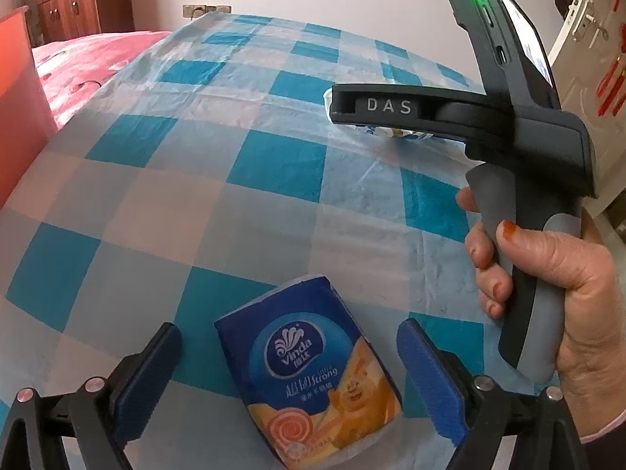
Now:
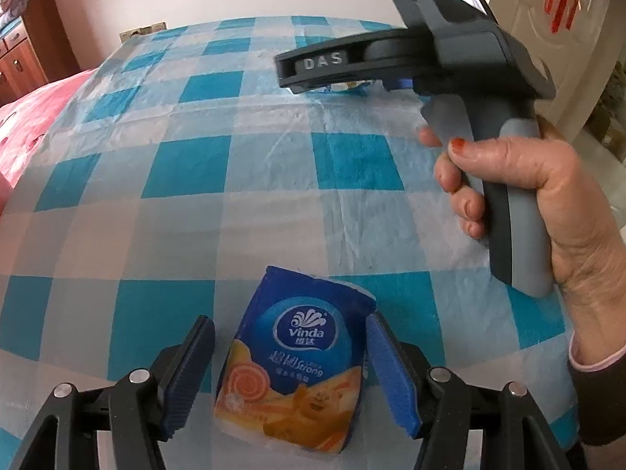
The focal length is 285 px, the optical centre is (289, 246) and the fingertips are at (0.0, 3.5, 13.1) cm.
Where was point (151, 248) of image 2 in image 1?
[232, 240]
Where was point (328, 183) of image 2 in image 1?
[414, 222]
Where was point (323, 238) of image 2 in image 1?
[407, 273]
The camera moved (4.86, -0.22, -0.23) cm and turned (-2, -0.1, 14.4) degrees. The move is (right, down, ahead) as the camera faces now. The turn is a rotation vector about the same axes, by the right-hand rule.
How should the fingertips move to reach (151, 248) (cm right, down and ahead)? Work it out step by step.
Match in image 1: (232, 240)
Lens distortion: too large to triangulate
Depth by eye ≈ 14.7 cm
Right of the camera ≈ -7.7 cm
Down from the camera ≈ 0.1 cm
From the fingertips = (right, down, depth) - fingertips = (-7.7, 0.1, 14.7) - (0.0, 3.5, 13.1) = (-7.7, -3.4, 1.6) cm
Would the fingertips close on that exact spot? no
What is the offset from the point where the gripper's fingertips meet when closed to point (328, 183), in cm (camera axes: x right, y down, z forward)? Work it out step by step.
Match in image 1: (414, 222)
Lens distortion: too large to triangulate
Depth by eye ≈ 17.0 cm
Right of the camera = (x - centre x) × depth / focal length = (328 - 289) × 17.0 / 285 = 2.3 cm
Down from the camera = (y - centre y) × depth / focal length = (183 - 246) × 17.0 / 285 = -3.8 cm
From the fingertips = (right, down, depth) - fingertips = (2.3, -3.8, 17.0) - (0.0, 3.5, 13.1) = (2.3, -7.3, 3.9) cm
Would the fingertips close on that exact spot? no
